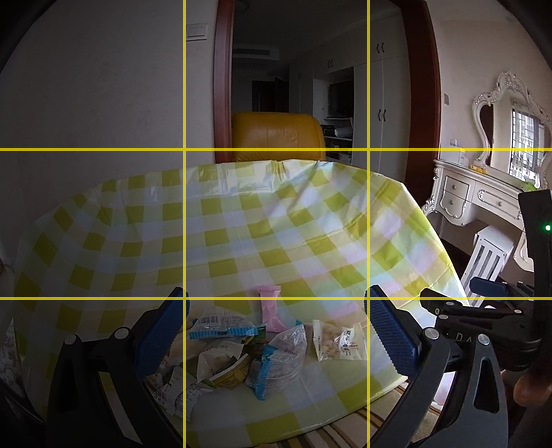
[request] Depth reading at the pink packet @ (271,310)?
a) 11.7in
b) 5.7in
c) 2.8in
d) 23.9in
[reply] a)
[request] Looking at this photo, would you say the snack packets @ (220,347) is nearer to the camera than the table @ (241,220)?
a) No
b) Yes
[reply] b)
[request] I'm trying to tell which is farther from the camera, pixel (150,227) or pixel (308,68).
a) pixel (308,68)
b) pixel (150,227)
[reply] a)
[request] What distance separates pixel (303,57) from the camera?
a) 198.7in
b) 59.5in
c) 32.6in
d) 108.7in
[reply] d)
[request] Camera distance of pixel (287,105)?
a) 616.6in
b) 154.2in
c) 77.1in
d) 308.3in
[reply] b)
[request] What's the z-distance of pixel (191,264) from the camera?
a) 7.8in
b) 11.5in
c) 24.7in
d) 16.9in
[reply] d)
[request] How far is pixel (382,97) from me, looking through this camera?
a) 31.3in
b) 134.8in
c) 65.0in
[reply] c)
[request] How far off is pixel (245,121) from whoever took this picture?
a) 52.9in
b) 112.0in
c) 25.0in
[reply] a)
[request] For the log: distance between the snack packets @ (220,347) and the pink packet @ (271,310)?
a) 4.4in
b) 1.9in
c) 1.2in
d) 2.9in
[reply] a)
